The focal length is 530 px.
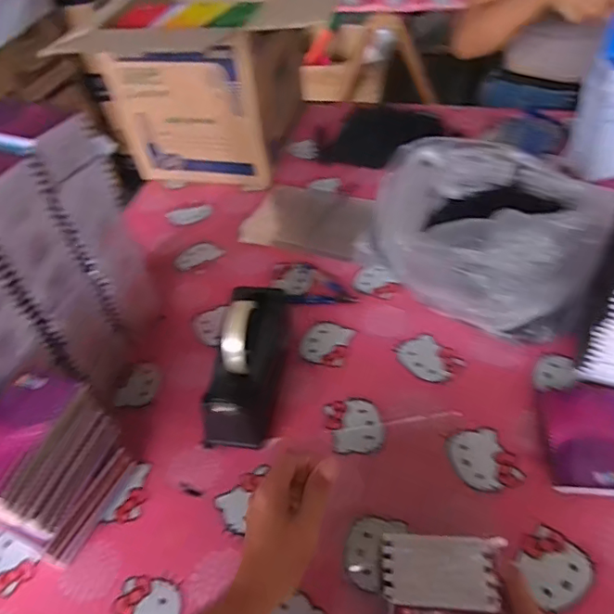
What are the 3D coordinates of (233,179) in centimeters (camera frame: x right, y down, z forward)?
(-15.4, -26.6, 111.4)

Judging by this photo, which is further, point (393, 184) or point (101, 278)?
point (393, 184)

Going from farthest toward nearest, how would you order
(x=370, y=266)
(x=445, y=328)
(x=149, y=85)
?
(x=149, y=85) → (x=370, y=266) → (x=445, y=328)

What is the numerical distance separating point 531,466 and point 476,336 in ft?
0.684

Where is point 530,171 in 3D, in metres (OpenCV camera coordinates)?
(0.358, -0.217, 0.855)

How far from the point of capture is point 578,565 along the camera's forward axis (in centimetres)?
54.8

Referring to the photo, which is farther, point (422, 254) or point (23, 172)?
point (422, 254)

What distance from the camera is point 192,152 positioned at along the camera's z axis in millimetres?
1120

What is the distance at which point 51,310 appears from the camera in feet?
2.111

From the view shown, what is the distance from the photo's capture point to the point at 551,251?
0.651m

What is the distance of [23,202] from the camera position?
0.575 meters

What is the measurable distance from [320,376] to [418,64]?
195.5cm

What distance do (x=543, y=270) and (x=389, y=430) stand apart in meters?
0.281

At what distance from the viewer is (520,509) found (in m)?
0.596

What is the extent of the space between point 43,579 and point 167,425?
0.222 meters

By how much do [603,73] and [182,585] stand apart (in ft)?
3.283

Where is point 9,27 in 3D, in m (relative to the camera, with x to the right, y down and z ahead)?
(-1.080, -1.016, 1.941)

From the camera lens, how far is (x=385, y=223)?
2.671 feet

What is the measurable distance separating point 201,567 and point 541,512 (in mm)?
383

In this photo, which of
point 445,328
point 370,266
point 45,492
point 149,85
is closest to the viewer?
point 45,492

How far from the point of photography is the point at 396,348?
0.772m

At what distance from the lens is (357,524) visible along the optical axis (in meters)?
0.605

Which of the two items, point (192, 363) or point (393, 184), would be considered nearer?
point (192, 363)
